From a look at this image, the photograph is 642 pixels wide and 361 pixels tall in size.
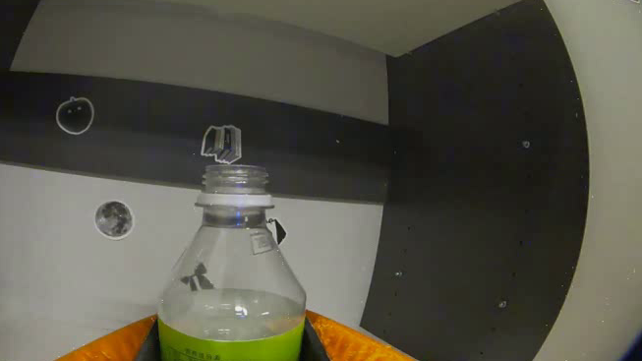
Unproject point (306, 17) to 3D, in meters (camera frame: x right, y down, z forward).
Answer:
(-0.006, -0.205, 0.313)

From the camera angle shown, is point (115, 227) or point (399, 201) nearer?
point (115, 227)

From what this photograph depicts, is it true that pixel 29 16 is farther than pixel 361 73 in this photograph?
No

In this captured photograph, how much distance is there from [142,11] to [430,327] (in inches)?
18.96

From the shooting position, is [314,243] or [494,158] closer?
[494,158]

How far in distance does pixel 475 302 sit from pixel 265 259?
0.764 ft

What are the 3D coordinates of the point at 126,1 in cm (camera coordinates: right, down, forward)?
(-19.0, -22.0, 23.8)

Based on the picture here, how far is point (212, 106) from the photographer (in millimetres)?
294

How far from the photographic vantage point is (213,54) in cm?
29.2

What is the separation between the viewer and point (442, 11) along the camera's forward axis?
27.5 cm

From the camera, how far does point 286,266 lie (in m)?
0.129

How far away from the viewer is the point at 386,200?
402 mm

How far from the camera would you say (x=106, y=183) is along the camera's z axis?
247 millimetres

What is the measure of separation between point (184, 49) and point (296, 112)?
0.142m

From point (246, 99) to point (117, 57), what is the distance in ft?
0.471

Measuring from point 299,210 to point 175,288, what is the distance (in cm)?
24.1

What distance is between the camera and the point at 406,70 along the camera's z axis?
1.253 ft

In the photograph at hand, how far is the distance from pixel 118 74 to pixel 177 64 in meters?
0.061

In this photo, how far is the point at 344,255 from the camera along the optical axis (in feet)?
1.240

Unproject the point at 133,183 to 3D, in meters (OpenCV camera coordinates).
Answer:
(-0.173, 0.004, 0.259)

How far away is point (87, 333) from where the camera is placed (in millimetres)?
232
